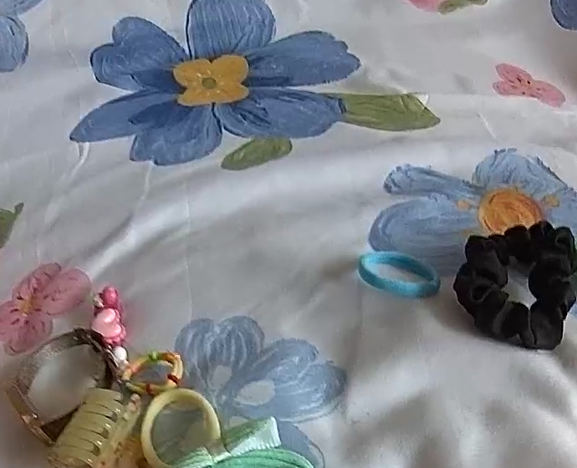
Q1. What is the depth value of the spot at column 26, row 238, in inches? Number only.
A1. 14.0

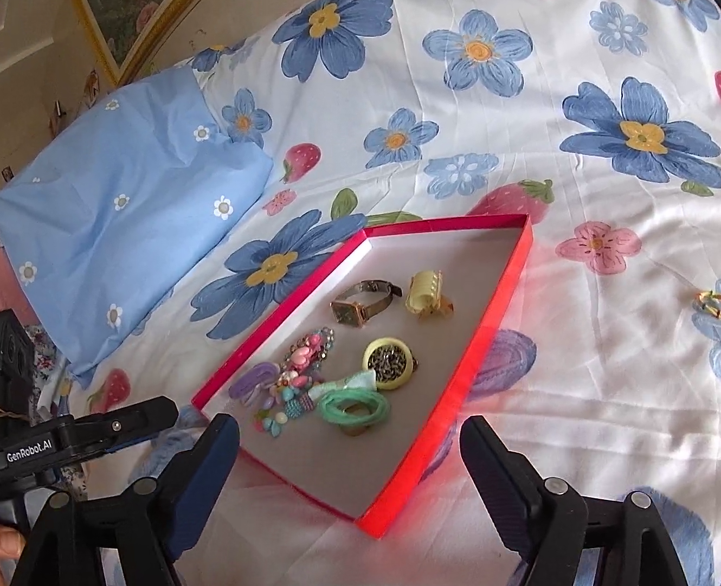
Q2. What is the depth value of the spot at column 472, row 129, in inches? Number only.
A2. 19.0

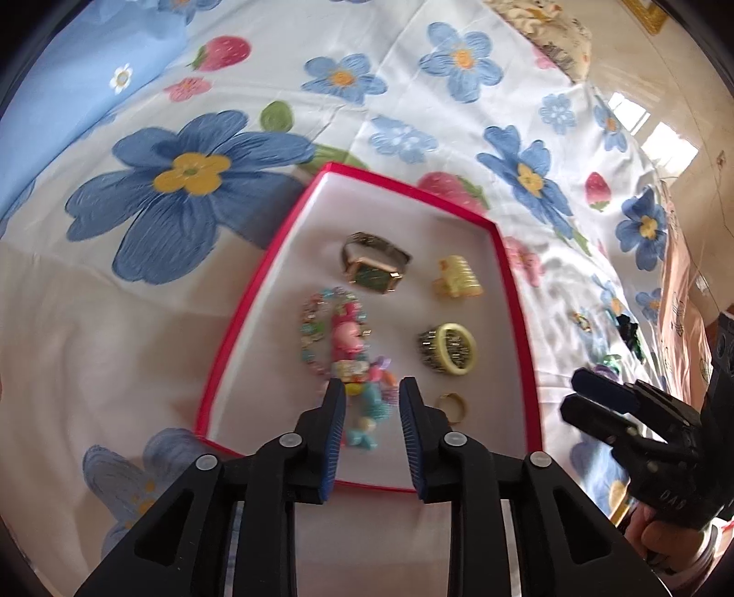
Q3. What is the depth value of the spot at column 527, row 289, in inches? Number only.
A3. 11.8

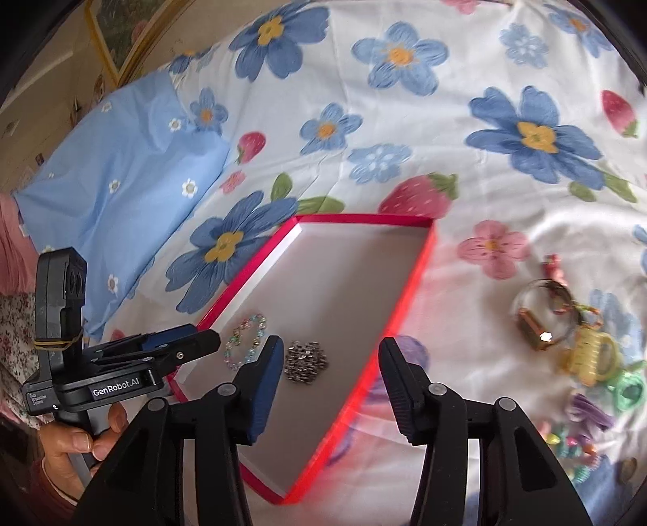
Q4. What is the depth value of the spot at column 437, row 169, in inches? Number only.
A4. 12.5

